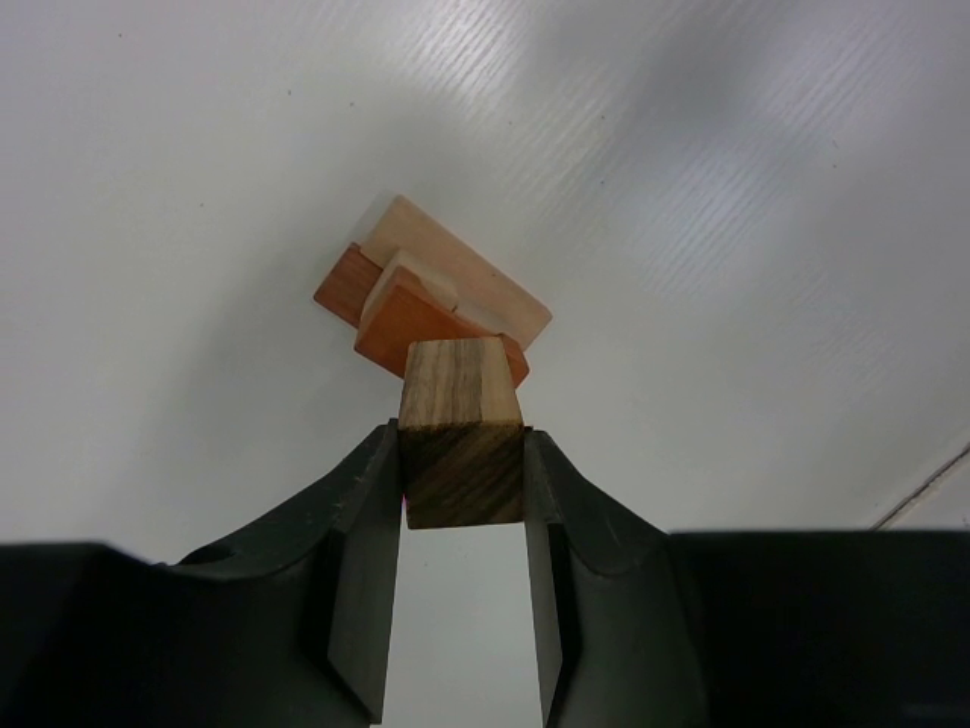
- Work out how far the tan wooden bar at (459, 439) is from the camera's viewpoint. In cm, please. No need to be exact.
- 14 cm
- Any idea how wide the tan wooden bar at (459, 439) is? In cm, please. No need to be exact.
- 3 cm
